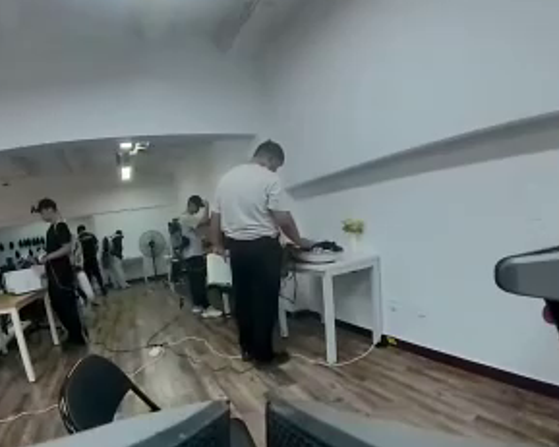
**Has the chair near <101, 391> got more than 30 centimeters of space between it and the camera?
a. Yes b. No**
a. Yes

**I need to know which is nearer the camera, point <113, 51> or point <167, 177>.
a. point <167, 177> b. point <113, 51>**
b. point <113, 51>

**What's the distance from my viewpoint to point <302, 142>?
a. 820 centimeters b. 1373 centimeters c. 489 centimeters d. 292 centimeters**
d. 292 centimeters

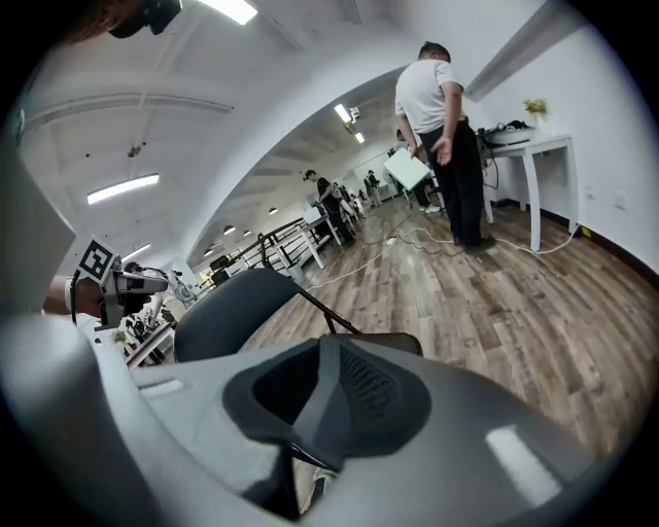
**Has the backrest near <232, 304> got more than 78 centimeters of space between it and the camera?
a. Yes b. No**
b. No

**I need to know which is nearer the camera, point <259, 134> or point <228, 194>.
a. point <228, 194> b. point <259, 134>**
b. point <259, 134>

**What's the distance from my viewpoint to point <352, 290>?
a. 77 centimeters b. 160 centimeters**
b. 160 centimeters

